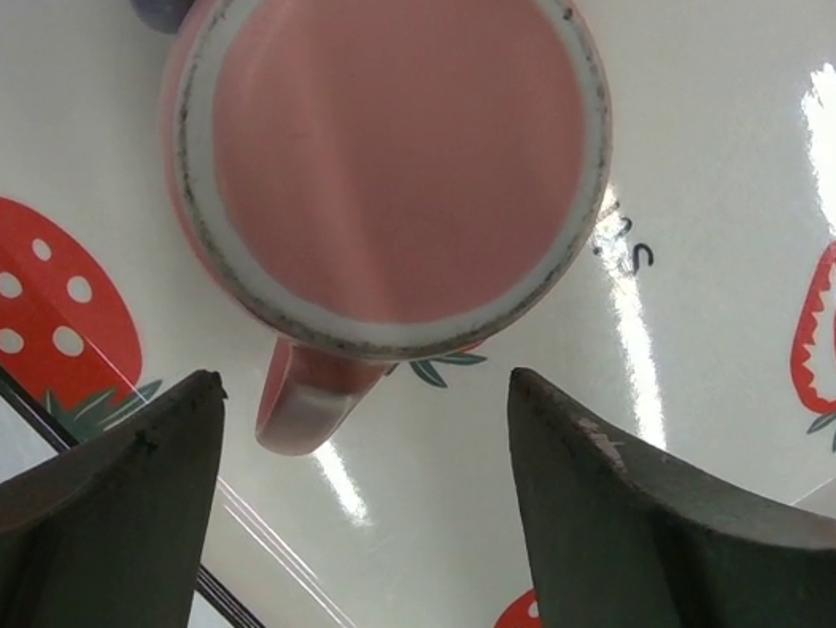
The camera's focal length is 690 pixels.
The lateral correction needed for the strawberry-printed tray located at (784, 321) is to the right.
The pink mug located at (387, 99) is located eight centimetres from the end effector's fingertips.
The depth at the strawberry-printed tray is twenty-one centimetres.
